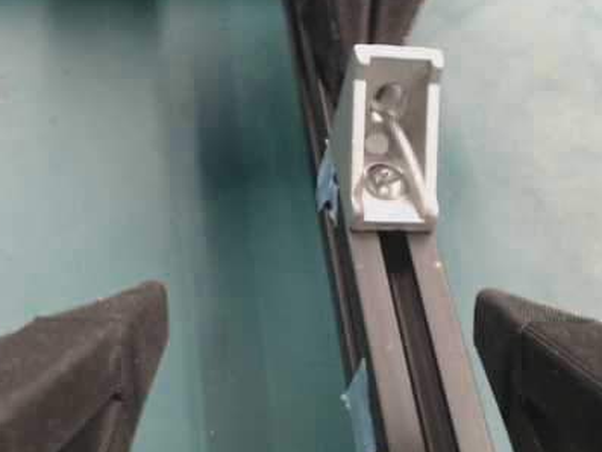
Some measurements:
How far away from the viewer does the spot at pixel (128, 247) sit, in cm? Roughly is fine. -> 24 cm
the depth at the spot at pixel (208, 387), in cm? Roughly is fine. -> 21 cm
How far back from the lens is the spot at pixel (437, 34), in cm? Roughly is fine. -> 32 cm
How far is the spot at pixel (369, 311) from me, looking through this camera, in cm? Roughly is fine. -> 19 cm
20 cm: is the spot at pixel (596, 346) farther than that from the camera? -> no
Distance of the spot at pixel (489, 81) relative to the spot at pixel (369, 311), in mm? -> 145 mm
